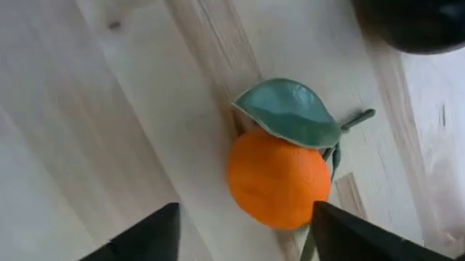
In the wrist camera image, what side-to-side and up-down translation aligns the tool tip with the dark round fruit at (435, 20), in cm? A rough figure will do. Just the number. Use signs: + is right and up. [7, 7]
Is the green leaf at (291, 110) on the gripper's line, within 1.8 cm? no
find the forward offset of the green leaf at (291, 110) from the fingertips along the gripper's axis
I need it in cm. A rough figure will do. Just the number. 2
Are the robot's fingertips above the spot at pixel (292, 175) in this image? no
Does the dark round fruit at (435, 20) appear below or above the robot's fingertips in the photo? above
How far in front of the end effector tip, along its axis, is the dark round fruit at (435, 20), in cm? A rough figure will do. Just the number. 3
